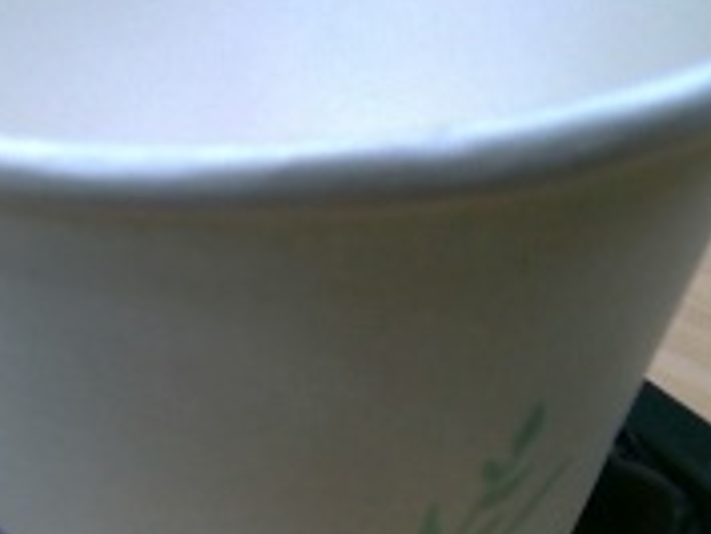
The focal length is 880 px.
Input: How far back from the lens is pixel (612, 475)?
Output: 8.3 cm
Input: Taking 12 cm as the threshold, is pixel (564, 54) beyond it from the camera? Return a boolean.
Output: False
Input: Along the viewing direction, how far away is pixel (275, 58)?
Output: 9.0 cm
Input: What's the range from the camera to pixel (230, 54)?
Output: 8.9 cm
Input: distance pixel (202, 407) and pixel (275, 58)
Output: 5.3 cm
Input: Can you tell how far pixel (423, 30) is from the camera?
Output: 8.7 cm
